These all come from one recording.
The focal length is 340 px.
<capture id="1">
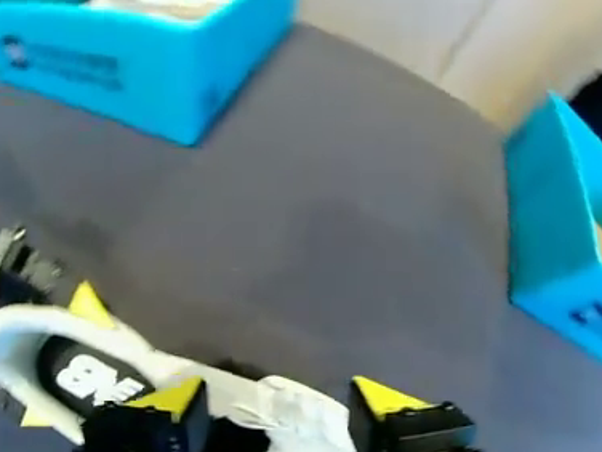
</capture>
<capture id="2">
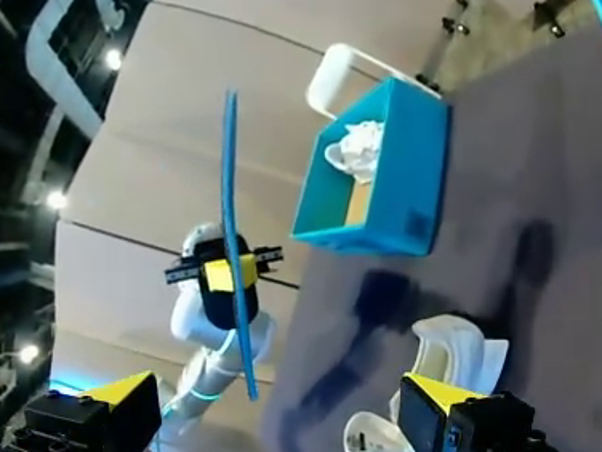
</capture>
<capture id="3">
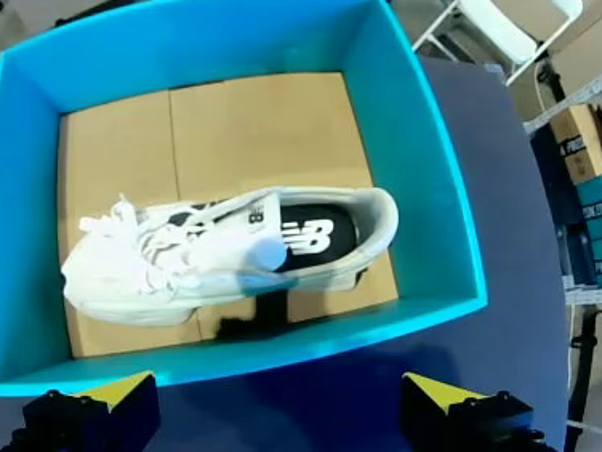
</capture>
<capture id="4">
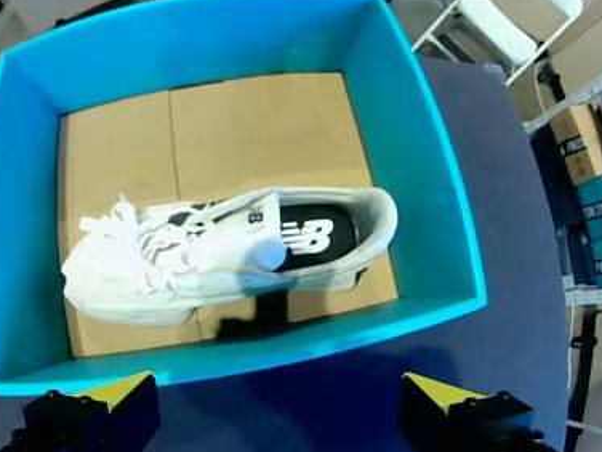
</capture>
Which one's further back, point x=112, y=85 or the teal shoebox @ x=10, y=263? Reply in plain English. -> That would be point x=112, y=85.
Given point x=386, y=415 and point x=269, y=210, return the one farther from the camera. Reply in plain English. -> That would be point x=386, y=415.
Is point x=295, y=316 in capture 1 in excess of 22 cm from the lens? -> Yep.
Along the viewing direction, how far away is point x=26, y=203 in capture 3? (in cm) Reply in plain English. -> Looks like 23.8 cm.
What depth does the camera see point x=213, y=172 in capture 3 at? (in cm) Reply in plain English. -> Somewhere near 34.2 cm.
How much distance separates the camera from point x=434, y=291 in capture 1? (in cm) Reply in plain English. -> It's 33.2 cm away.
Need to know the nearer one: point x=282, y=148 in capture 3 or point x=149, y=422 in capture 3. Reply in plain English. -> Point x=149, y=422 in capture 3, it seems.
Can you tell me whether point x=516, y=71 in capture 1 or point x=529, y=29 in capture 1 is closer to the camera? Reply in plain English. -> Should be point x=529, y=29 in capture 1.
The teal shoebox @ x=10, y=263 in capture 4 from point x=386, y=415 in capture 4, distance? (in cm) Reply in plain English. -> 40.2 cm or so.
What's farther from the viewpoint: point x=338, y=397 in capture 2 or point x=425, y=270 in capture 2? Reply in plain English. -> Point x=338, y=397 in capture 2 is the more distant one.
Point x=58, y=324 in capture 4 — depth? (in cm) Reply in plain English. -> About 26.3 cm.
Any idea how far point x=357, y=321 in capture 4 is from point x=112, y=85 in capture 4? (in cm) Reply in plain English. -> About 34.6 cm apart.
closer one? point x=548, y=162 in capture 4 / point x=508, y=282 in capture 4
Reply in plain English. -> Point x=508, y=282 in capture 4, by the look of it.
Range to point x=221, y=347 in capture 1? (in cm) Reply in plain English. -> It's 25.5 cm away.
